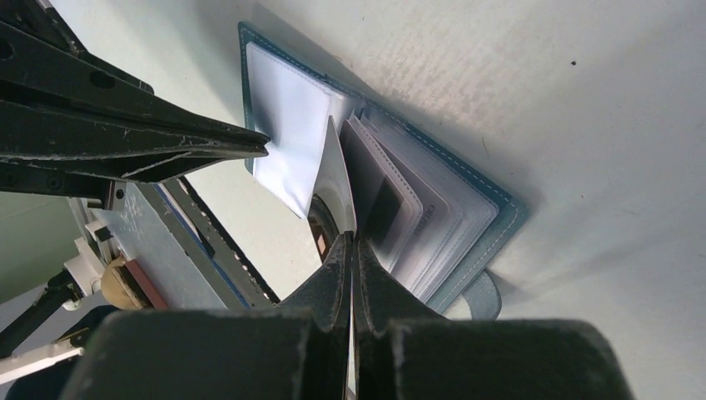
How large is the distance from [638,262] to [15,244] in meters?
2.10

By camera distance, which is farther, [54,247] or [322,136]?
[54,247]

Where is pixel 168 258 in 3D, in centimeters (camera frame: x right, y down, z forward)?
(-27.1, 8.5, 51.6)

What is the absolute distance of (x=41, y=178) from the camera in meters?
0.16

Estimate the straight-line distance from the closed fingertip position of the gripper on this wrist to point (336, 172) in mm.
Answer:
32

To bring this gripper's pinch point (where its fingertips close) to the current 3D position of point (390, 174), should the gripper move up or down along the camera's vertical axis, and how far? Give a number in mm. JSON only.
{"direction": "up", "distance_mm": 27}

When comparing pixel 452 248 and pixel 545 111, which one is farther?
pixel 452 248

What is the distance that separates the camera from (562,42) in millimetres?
101

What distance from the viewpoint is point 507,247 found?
0.472 ft

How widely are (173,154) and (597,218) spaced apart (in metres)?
0.19

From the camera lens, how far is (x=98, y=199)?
0.669ft

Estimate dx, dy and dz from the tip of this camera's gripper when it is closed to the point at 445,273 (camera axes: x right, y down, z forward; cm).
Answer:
(4.0, 1.5, 0.4)

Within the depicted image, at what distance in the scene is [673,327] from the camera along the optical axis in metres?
0.12

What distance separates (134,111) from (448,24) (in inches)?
5.51

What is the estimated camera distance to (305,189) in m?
0.20

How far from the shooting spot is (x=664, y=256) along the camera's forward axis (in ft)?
0.36

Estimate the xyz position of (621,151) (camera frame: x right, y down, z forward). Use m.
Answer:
(0.078, -0.014, 0.104)

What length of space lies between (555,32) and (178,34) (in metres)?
0.23

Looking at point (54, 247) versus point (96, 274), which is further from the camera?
point (54, 247)

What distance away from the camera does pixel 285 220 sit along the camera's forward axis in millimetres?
251

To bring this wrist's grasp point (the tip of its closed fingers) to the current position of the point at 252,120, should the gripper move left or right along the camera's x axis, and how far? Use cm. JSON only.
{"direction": "left", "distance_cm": 5.7}

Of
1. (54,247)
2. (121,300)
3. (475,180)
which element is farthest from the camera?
(54,247)

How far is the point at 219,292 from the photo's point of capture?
0.42 m

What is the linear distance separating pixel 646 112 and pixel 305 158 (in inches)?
5.54

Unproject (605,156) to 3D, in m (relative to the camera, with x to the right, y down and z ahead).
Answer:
(0.075, -0.013, 0.107)

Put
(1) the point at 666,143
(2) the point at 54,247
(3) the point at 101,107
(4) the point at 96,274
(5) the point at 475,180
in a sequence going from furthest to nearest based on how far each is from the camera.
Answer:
(2) the point at 54,247 → (4) the point at 96,274 → (3) the point at 101,107 → (5) the point at 475,180 → (1) the point at 666,143

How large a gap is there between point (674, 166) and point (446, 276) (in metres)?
0.09
